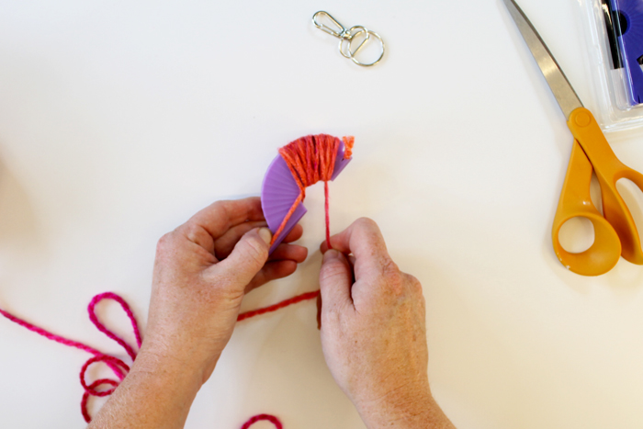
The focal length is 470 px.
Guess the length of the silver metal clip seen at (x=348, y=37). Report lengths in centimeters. It comes to about 5.4 cm.
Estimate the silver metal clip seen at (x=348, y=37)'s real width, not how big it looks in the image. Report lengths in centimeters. roughly 2.0 cm
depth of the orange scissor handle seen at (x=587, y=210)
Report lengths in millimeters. Depth: 308 mm.
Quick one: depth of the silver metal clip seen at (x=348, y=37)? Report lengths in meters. Its depth is about 0.313 m.
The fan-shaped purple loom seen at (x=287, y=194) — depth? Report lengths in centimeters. Roughly 27.5 cm.
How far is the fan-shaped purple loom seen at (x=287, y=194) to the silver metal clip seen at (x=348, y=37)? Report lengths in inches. I get 4.7 in.
